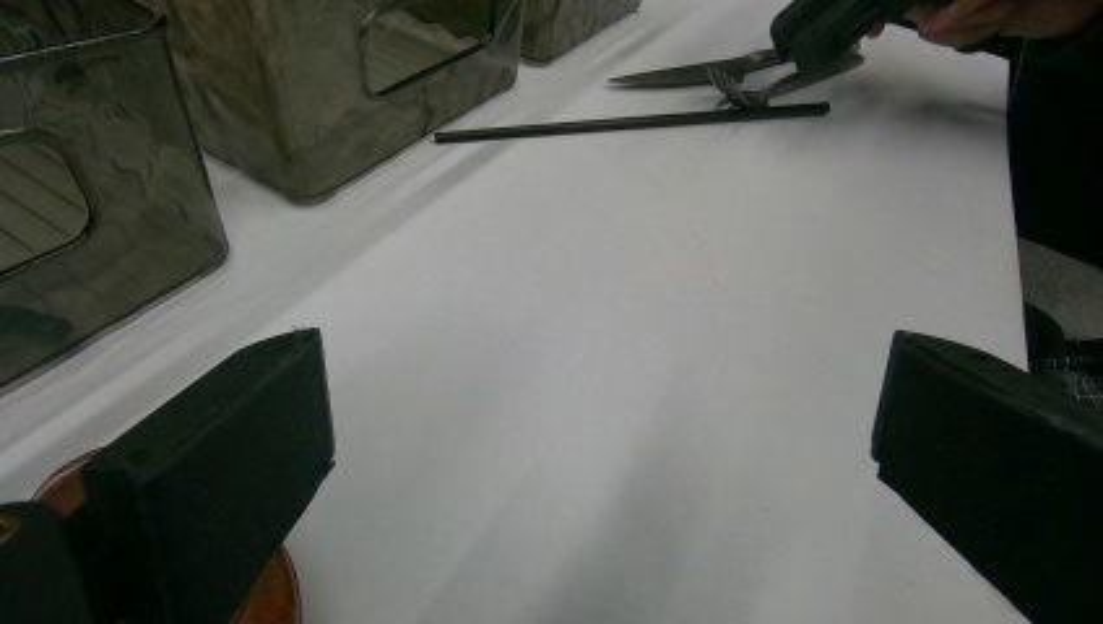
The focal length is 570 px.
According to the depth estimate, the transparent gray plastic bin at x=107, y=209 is 15 cm from the camera.
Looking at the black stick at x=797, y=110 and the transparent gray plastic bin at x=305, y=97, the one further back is the black stick.
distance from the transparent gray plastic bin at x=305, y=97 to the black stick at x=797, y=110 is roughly 27 cm
